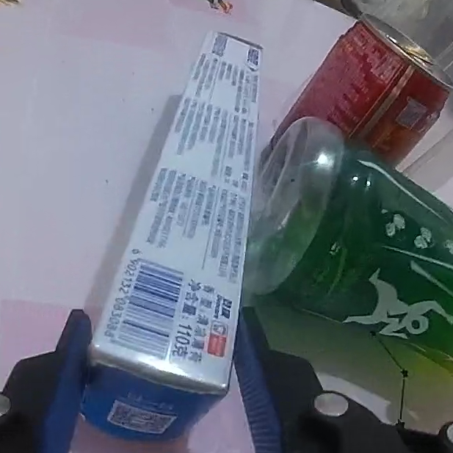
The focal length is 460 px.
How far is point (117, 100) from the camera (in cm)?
25.4
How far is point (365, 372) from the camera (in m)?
0.176
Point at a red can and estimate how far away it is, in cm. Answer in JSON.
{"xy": [379, 87], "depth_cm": 18.5}
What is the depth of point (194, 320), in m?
0.118
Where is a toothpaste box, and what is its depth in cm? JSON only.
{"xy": [163, 341], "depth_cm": 11.1}
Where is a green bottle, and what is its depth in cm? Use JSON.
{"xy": [346, 238], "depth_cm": 14.3}
